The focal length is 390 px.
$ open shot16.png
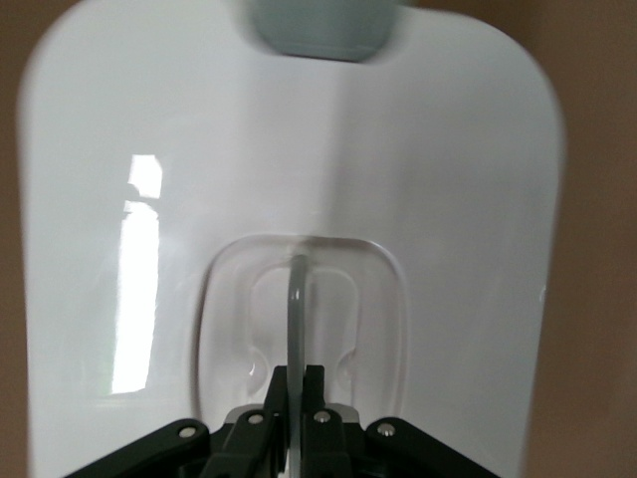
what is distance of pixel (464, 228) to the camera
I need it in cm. 26.1 cm
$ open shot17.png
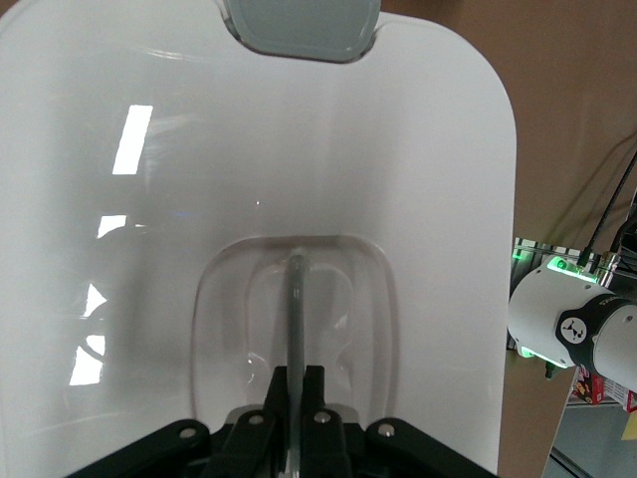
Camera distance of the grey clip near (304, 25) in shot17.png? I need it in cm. 19.1 cm
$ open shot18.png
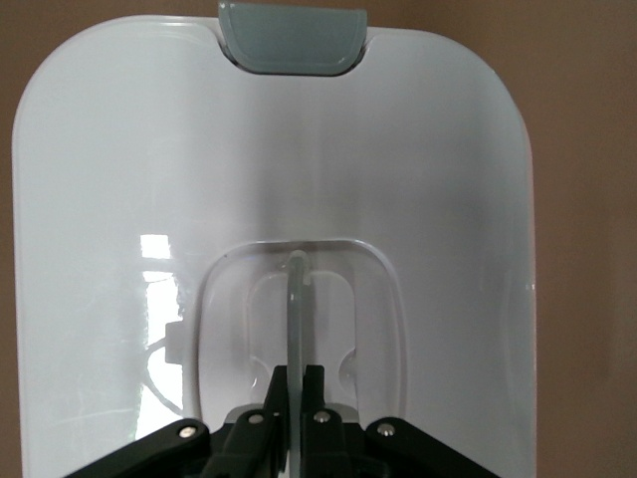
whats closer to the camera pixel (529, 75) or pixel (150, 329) pixel (150, 329)
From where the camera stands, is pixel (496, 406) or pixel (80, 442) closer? pixel (80, 442)
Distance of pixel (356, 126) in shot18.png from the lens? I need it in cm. 22.6 cm
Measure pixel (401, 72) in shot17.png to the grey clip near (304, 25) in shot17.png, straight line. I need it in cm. 5.7 cm
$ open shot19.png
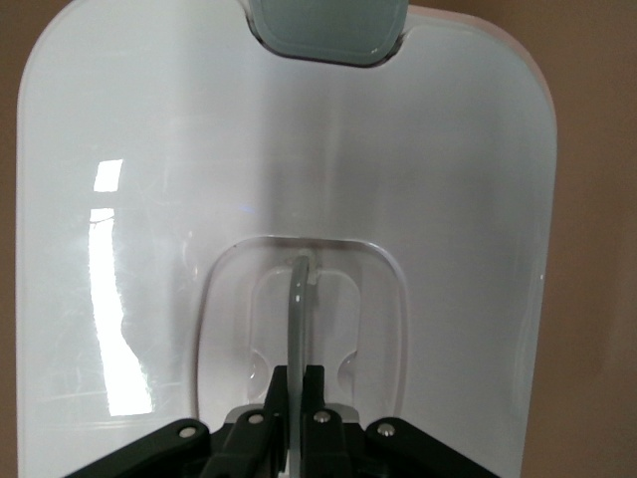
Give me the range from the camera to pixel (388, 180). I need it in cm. 21.9 cm
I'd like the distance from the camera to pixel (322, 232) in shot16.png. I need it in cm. 24.8 cm
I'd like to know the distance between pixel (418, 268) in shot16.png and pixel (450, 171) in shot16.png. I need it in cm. 6.7 cm
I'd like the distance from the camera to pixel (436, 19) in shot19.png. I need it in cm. 21.3 cm
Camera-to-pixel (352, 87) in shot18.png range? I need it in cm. 22.4 cm
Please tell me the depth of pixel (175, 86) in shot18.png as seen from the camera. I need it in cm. 21.5 cm
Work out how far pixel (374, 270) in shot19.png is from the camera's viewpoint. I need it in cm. 22.5 cm
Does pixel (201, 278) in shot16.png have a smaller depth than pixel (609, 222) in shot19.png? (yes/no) yes
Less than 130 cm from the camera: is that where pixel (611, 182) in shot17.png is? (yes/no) yes
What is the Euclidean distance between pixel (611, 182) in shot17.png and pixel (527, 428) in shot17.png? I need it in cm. 48.7 cm
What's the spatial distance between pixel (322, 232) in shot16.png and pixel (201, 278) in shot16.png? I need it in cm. 8.1 cm
